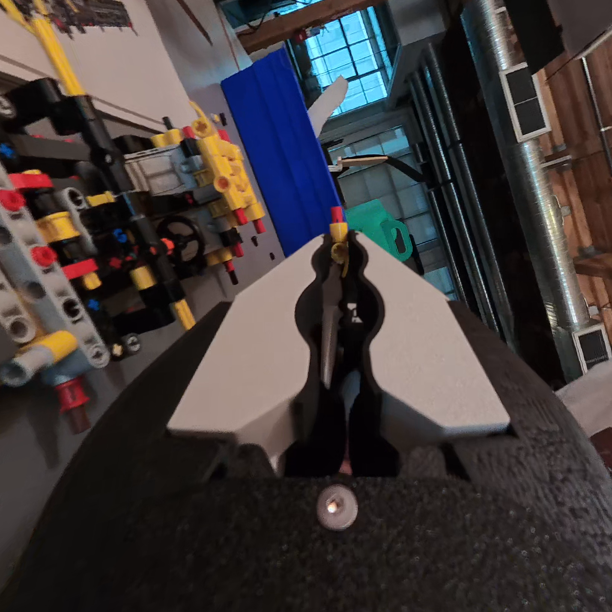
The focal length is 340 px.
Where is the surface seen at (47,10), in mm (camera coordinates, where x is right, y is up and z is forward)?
(-125, 147, 170)

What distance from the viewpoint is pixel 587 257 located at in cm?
358.6

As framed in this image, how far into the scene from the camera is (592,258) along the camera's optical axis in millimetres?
3500

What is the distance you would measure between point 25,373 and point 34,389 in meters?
0.03

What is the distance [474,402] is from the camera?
6.8cm

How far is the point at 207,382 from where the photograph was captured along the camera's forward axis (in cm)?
7.8

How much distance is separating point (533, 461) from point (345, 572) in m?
0.04

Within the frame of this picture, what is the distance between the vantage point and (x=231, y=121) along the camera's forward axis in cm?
46.0

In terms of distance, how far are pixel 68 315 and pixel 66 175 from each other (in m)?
0.07

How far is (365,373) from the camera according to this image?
0.250 feet

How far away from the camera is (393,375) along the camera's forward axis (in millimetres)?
75

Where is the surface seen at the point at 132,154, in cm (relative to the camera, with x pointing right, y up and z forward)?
(-7.9, 7.2, 16.5)

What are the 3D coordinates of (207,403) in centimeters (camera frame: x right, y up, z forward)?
(-1.8, -1.8, 7.4)

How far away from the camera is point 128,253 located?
0.421 ft

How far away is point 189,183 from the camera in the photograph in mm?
175
